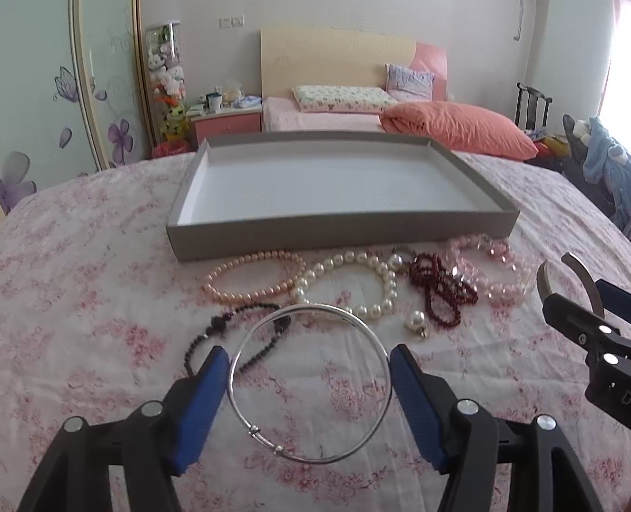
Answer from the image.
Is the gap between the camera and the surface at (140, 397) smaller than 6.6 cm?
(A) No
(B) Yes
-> (A)
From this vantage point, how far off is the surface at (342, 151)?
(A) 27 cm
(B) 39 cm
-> (B)
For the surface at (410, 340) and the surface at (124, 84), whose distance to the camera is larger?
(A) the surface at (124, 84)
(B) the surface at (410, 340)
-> (A)
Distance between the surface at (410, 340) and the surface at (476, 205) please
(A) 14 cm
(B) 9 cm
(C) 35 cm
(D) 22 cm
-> (D)
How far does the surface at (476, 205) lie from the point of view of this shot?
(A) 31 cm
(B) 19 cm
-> (A)
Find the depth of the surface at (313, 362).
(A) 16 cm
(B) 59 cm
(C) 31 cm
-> (A)
